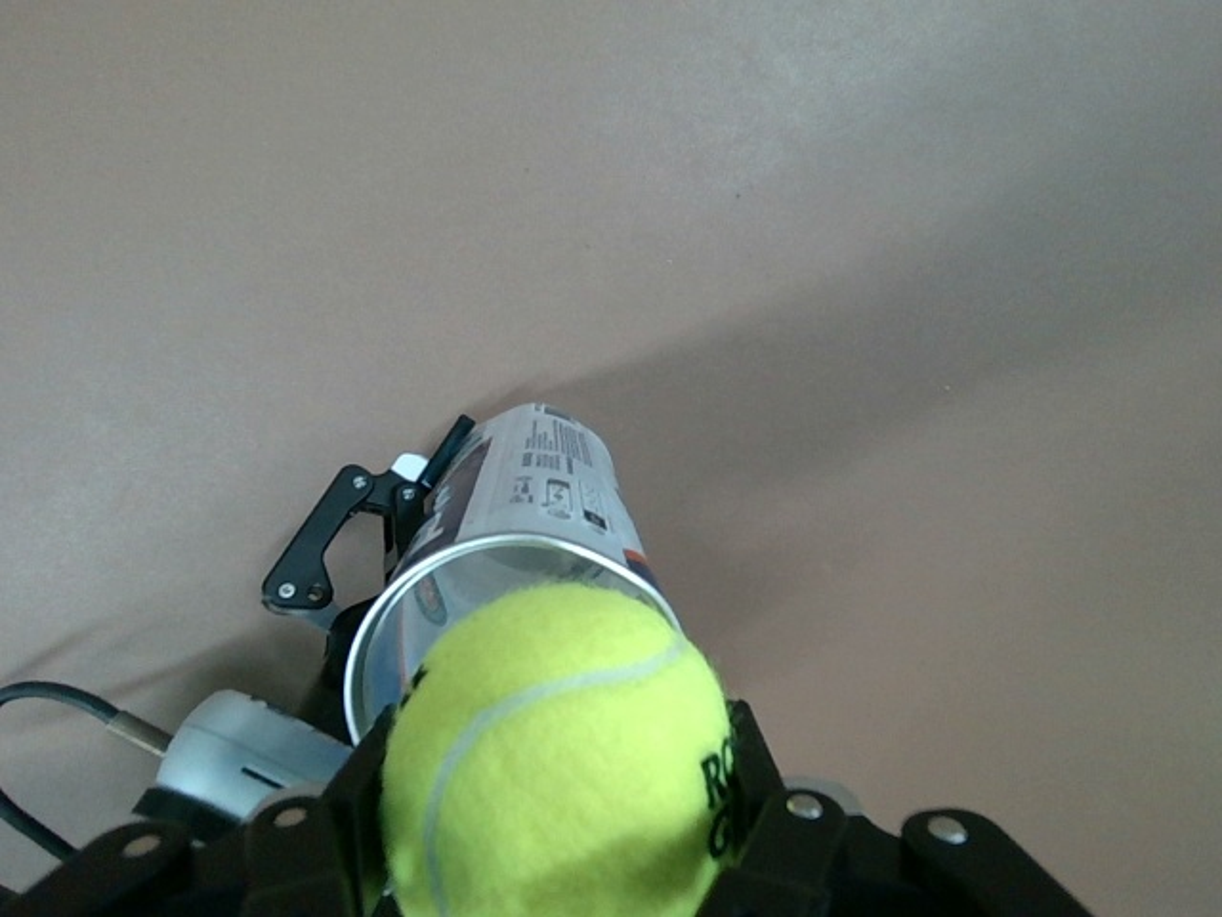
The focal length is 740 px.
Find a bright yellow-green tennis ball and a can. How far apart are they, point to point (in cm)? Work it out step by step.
Bright yellow-green tennis ball: pixel (558, 782), depth ≈ 11.1 cm
Can: pixel (527, 511), depth ≈ 17.6 cm
Difference across the image ≈ 3.8 cm
Depth difference = 17.6 - 11.1 = 6.5 cm
Total distance = √(difference across the image² + depth difference²) = √(3.8² + 6.5²) = 7.5 cm
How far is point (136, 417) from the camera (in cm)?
33.9
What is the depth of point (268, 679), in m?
0.37
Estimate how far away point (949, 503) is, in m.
0.38
